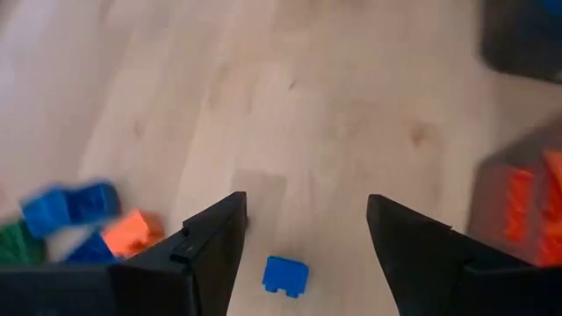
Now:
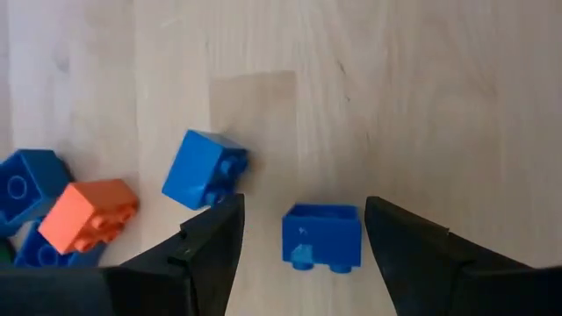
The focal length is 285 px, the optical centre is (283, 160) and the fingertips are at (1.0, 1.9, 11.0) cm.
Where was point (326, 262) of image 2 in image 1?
[285, 288]
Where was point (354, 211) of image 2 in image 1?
[304, 264]
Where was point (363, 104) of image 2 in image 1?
[320, 205]
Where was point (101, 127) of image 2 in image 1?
[151, 179]
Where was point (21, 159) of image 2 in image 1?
[100, 188]
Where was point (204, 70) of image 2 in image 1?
[233, 162]
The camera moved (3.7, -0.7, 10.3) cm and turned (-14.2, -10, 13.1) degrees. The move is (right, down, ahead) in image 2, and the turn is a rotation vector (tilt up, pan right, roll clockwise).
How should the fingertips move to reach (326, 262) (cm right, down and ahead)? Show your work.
Match in image 1: (285, 288)
Lens distortion: small
Corrected for the turn = (285, 288) rotated by (14.2, 10, -13.1) degrees = (353, 204)
Parallax in y = 204 - 262 = -58 px
Pixels from centre = 204 - 160 = 44 px
Depth = (focal length × move down - pixels from centre × move ahead) / parallax = (285 × (-0.7) - 44 × 10.3) / (-58) = (-199.5 - 453.2) / (-58) = -652.7 / (-58) = 11.3 cm
Right of the camera = (x - centre x) × depth / focal length = (326 - 283) × 11.3 / 285 = 1.7 cm
Down from the camera = (y - centre y) × depth / focal length = (262 - 160) × 11.3 / 285 = 4.0 cm
Offset = (right, down, depth) - fingertips = (1.7, 4.0, 11.3) - (1.0, 1.9, 11.0) = (0.7, 2.1, 0.3) cm
Between the fingers? no
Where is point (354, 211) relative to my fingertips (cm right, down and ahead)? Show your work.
Match in image 1: (304, 264)
Lens distortion: small
Corrected for the turn = (304, 264) rotated by (14.2, 10, -13.1) degrees = (367, 179)
Parallax in y = 179 - 211 = -32 px
Pixels from centre = 179 - 160 = 19 px
Depth = (focal length × move down - pixels from centre × move ahead) / parallax = (285 × (-0.7) - 19 × 10.3) / (-32) = (-199.5 - 195.7) / (-32) = -395.2 / (-32) = 12.3 cm
Right of the camera = (x - centre x) × depth / focal length = (354 - 283) × 12.3 / 285 = 3.1 cm
Down from the camera = (y - centre y) × depth / focal length = (211 - 160) × 12.3 / 285 = 2.2 cm
Offset = (right, down, depth) - fingertips = (3.1, 2.2, 12.3) - (1.0, 1.9, 11.0) = (2.1, 0.3, 1.3) cm
Between the fingers? maybe
